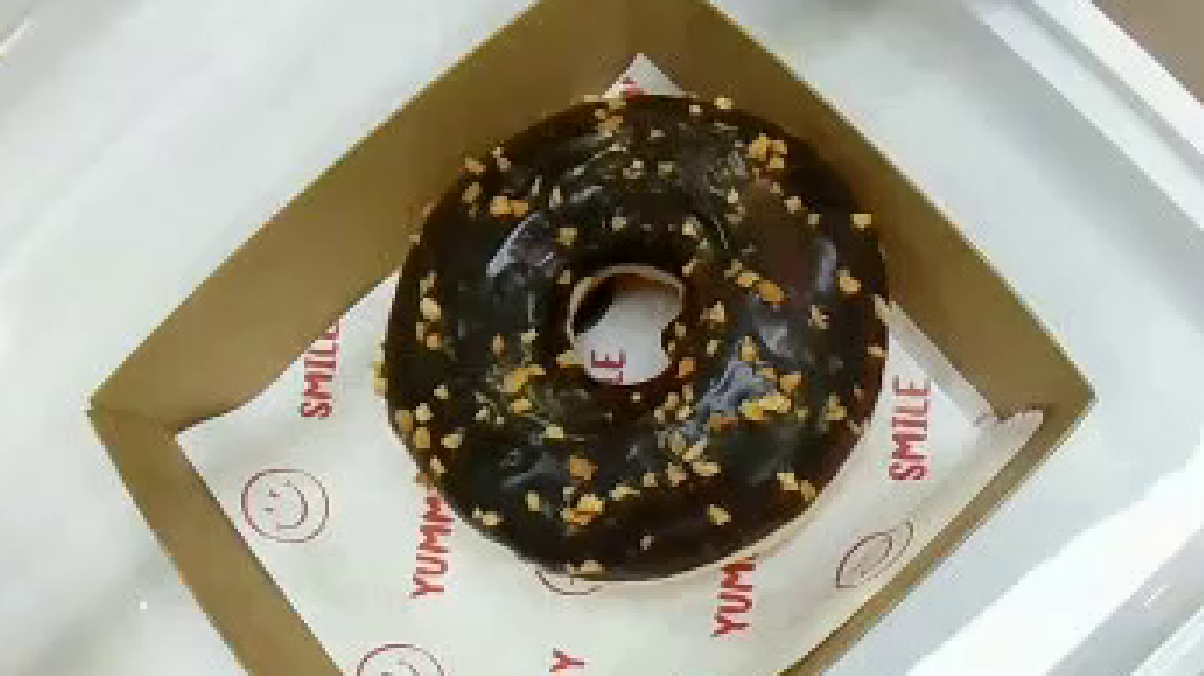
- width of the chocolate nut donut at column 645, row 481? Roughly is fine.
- 9 centimetres
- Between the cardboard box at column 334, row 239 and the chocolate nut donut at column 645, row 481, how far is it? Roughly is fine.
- 9 centimetres
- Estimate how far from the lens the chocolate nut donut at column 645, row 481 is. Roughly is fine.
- 21 centimetres
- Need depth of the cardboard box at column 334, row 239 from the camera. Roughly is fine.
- 25 centimetres
